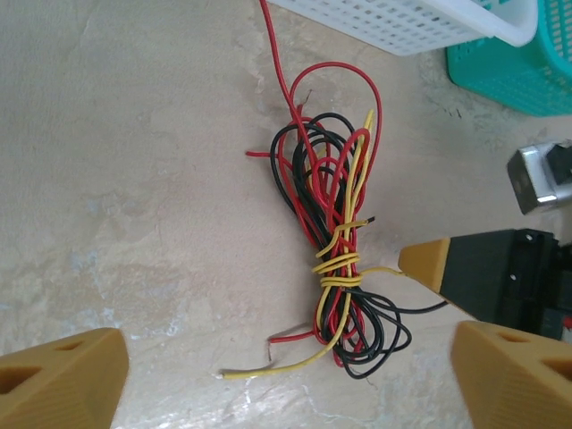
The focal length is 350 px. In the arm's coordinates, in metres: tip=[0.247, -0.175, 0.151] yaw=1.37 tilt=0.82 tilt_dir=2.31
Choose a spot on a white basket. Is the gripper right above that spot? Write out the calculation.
White basket: pixel (402, 27)
Where the gripper would land: (164, 302)
Error right in the picture ~ 0.155 m
Error up in the picture ~ 0.208 m
Picture right, in the arm's axes = (cos(yaw), sin(yaw)) = (cos(1.37), sin(1.37)) = (0.199, 0.980)
Picture up, in the arm's axes = (-sin(yaw), cos(yaw)) = (-0.980, 0.199)
Move = error right * picture right + error up * picture up = 0.155 * (0.199, 0.980) + 0.208 * (-0.980, 0.199) = (-0.173, 0.193) m
New position = tip + move = (0.247, -0.175) + (-0.173, 0.193) = (0.074, 0.018) m
Length of the move = sqrt((-0.173)**2 + 0.193**2) = 0.259 m
Lined up (within 0.02 m)? 0.259 >= 0.02, so no
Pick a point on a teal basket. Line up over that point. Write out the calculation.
Teal basket: pixel (527, 78)
Where the gripper would land: (164, 302)
Error right in the picture ~ 0.307 m
Error up in the picture ~ 0.203 m
Picture right, in the arm's axes = (cos(yaw), sin(yaw)) = (cos(1.37), sin(1.37)) = (0.199, 0.980)
Picture up, in the arm's axes = (-sin(yaw), cos(yaw)) = (-0.980, 0.199)
Move = error right * picture right + error up * picture up = 0.307 * (0.199, 0.980) + 0.203 * (-0.980, 0.199) = (-0.138, 0.341) m
New position = tip + move = (0.247, -0.175) + (-0.138, 0.341) = (0.109, 0.166) m
Length of the move = sqrt((-0.138)**2 + 0.341**2) = 0.368 m
Already lined up (within 0.02 m)? 0.368 >= 0.02, so no
